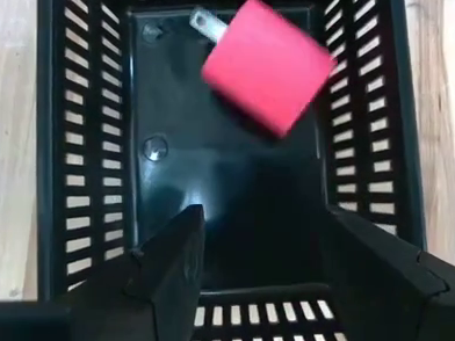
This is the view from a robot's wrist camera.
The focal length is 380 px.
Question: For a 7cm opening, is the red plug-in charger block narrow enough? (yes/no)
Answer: Yes.

